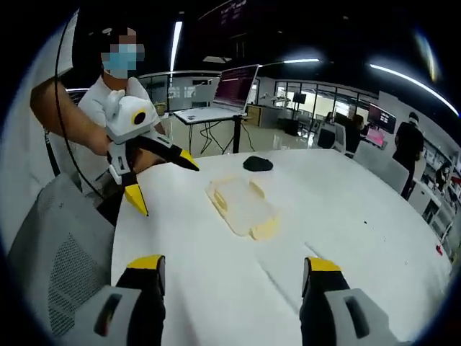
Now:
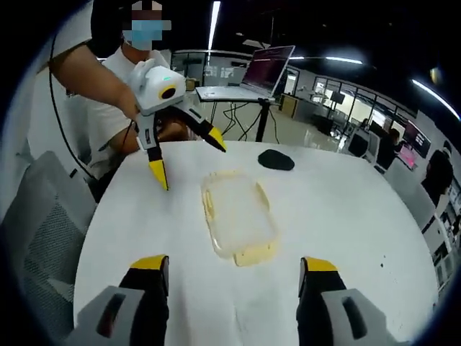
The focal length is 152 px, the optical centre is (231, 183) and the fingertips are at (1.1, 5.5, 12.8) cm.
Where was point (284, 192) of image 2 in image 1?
[272, 186]
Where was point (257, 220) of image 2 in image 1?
[258, 206]
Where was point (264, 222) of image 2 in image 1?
[264, 207]
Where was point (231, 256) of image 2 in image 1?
[247, 234]
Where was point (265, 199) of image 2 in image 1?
[260, 191]
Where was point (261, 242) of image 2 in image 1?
[266, 220]
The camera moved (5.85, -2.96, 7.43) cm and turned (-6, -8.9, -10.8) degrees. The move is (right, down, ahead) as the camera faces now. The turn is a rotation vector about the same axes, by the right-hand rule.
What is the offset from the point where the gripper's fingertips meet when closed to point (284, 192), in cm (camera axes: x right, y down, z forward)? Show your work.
Match in image 1: (272, 186)
Lens distortion: too large to triangulate
Depth ≈ 32.2 cm
Right of the camera ≈ 11.5 cm
Down from the camera ≈ 2.1 cm
Offset = (right, down, depth) − fingertips = (11.5, 2.1, 32.2) − (1.1, 5.5, 12.8) = (10.4, -3.4, 19.4) cm
Between the fingers? no
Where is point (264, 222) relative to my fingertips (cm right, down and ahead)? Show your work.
Match in image 1: (264, 207)
Lens distortion: small
Corrected for the turn = (264, 207) rotated by (6, 8.9, 10.8) degrees = (285, 200)
Parallax in y = 200 − 222 = -22 px
Pixels from centre = 200 − 183 = 17 px
Depth = (focal length × move down − pixels from centre × move ahead) ÷ parallax = (152 × (-2.96) − 17 × 7.43) ÷ (-22) = (-449.92 − 126.31) ÷ (-22) = -576.23 ÷ (-22) = 26.2 cm
Right of the camera ≈ 5.9 cm
Down from the camera ≈ 7.0 cm
Offset = (right, down, depth) − fingertips = (5.9, 7.0, 26.2) − (1.1, 5.5, 12.8) = (4.8, 1.5, 13.4) cm
Between the fingers? no
